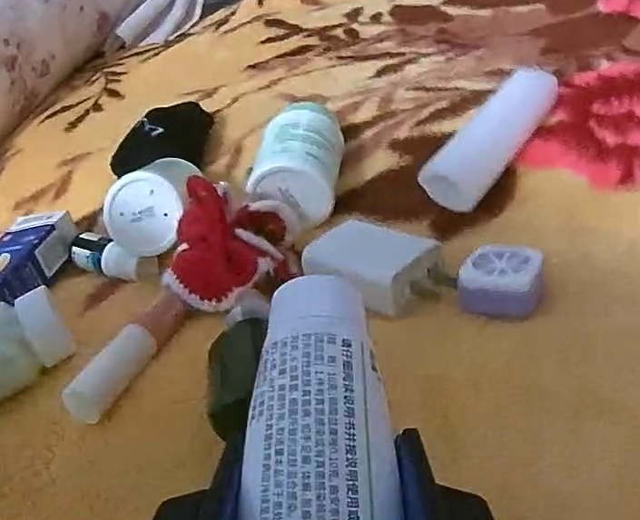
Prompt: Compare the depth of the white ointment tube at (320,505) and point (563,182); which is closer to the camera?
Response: Pretty sure it's the white ointment tube at (320,505).

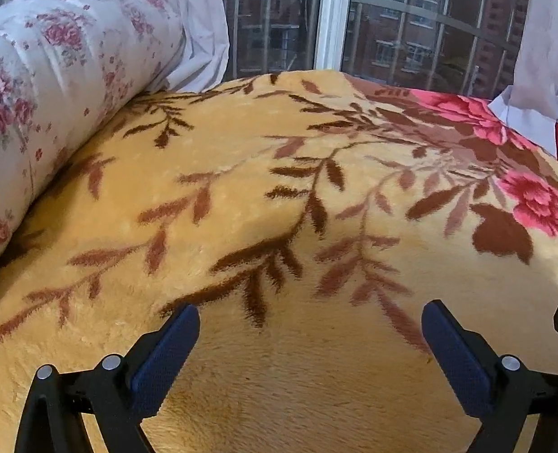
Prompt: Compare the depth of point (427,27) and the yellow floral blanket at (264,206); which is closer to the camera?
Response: Pretty sure it's the yellow floral blanket at (264,206).

